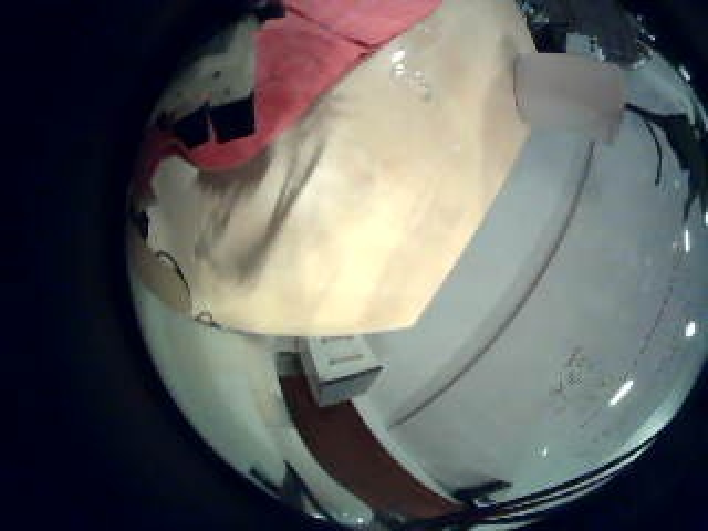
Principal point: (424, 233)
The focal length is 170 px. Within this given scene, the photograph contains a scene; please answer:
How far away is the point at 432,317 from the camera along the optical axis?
837mm

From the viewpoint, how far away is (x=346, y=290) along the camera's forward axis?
0.201m

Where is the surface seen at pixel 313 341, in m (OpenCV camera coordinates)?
(-0.652, 0.631, 0.740)

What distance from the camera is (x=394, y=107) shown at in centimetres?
13.9

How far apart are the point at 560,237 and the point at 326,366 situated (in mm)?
1315

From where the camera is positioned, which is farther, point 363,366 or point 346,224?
point 363,366

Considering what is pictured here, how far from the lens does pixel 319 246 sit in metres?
0.155

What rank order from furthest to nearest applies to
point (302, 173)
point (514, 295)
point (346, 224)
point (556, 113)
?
point (514, 295) → point (556, 113) → point (346, 224) → point (302, 173)

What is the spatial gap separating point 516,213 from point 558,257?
27.9 centimetres

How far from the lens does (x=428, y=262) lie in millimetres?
291

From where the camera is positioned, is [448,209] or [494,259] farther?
[494,259]

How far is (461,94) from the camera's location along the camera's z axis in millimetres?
175

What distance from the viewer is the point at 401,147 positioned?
16.6cm

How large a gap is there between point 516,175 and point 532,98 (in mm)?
612

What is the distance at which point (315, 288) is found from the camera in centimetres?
16.9

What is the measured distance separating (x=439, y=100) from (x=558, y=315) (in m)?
0.797

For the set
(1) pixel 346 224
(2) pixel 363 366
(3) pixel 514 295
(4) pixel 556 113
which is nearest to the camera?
(1) pixel 346 224

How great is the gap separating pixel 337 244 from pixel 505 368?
32.80 inches

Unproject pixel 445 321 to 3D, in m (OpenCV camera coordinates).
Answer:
(0.109, 0.454, 0.791)

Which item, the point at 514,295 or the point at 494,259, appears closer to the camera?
the point at 514,295

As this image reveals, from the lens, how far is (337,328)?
21.8 cm

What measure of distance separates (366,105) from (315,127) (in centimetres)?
5.0

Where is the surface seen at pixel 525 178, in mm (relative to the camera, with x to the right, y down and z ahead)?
(507, -281, 731)
